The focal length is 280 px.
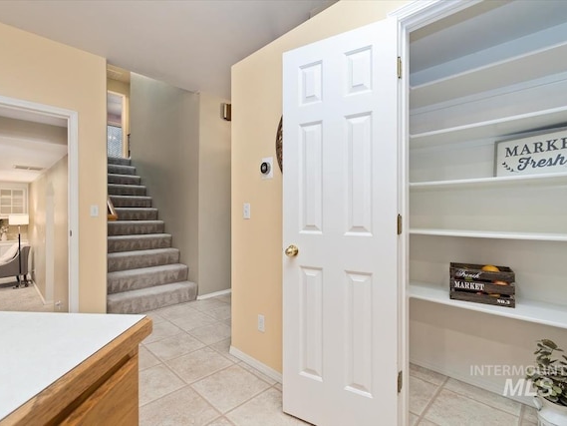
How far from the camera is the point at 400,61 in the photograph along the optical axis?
1404 millimetres

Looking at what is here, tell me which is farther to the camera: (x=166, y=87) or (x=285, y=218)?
(x=166, y=87)

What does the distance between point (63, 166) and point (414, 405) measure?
168 inches

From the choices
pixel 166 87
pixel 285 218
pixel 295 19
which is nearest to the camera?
pixel 285 218

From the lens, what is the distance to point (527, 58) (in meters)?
1.59

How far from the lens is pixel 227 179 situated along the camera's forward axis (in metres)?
4.09

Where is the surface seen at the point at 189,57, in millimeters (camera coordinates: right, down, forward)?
(-969, -1602, 2900)

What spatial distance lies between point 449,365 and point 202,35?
3.35 metres

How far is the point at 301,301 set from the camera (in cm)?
165

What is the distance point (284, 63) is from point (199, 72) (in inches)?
75.6

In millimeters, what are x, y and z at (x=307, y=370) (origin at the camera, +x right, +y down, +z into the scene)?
(134, 896, 1623)

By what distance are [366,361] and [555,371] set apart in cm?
103

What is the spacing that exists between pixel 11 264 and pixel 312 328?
603 centimetres

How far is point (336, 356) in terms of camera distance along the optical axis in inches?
59.8

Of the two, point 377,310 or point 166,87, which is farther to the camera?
point 166,87

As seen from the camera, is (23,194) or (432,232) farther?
(23,194)

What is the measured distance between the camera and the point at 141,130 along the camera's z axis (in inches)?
198

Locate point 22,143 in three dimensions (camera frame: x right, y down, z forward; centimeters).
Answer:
(-296, -79, 312)

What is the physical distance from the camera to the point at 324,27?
1786 mm

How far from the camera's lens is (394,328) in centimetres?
137

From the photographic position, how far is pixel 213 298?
3811mm

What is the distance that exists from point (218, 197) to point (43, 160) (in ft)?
8.64

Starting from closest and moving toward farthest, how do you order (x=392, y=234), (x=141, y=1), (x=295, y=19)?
(x=392, y=234) → (x=141, y=1) → (x=295, y=19)
